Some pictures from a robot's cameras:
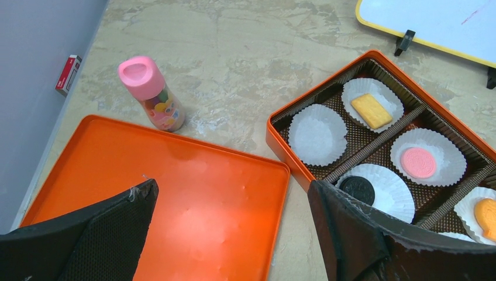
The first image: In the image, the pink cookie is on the right.
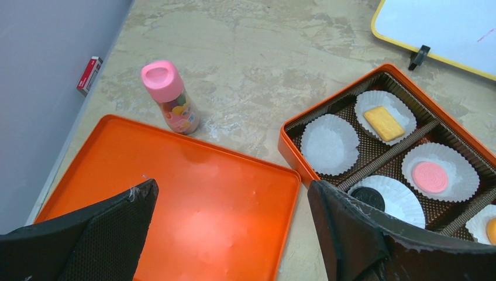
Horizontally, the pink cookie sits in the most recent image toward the right.
